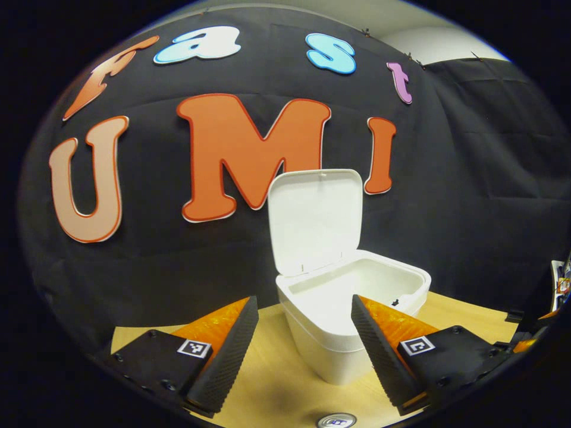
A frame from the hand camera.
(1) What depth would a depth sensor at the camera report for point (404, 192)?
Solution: 61.5 centimeters.
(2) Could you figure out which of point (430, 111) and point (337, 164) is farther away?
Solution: Point (430, 111).
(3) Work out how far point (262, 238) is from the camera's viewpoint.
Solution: 45.7 centimeters.
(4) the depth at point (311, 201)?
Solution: 30.1 centimeters.
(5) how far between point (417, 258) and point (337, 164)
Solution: 64.5 centimeters.
